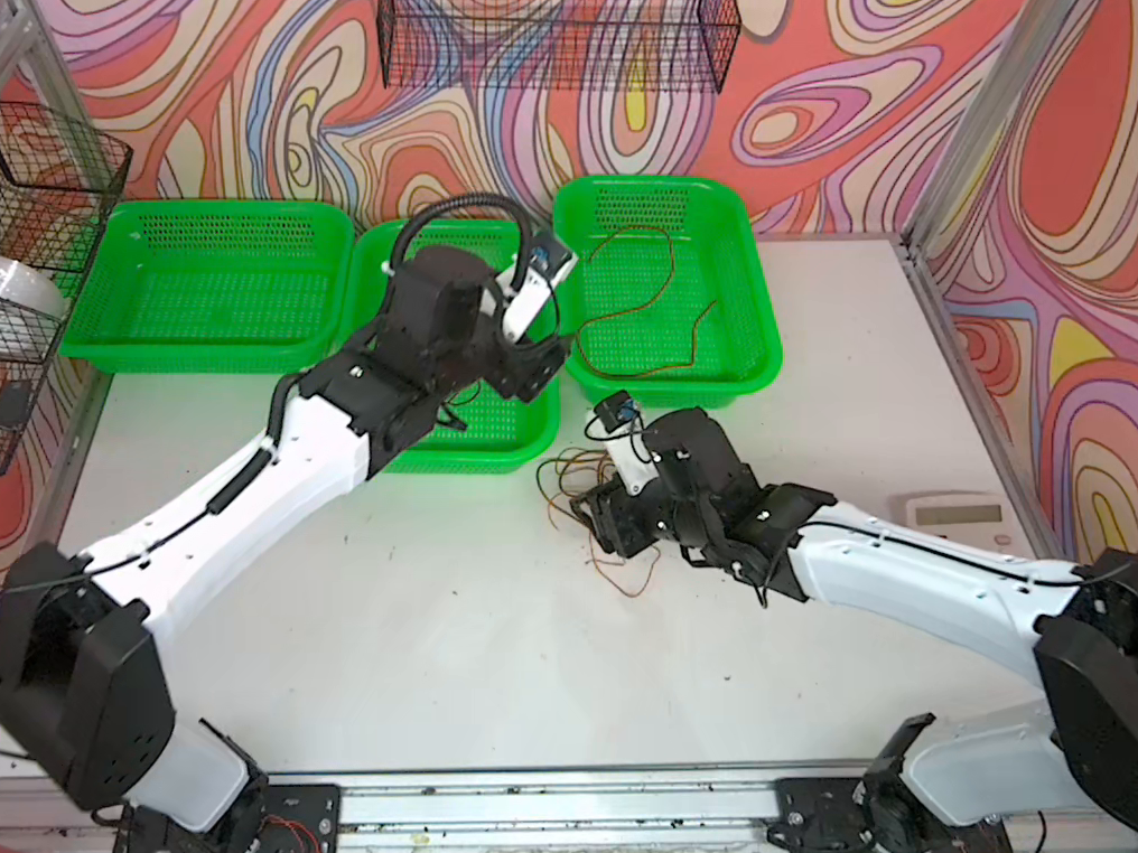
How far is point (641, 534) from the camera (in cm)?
78.2
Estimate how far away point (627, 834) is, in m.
0.763
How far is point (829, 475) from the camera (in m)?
0.993
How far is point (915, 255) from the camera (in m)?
1.294
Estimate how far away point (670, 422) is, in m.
0.705
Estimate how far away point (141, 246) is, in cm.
117.0
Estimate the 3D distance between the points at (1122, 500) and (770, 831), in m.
0.517
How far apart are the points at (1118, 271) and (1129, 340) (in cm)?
7.6
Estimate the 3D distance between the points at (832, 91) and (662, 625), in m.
0.729
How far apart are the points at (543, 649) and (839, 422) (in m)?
0.482
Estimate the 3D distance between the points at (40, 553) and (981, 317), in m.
1.156
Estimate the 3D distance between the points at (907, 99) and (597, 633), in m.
0.818
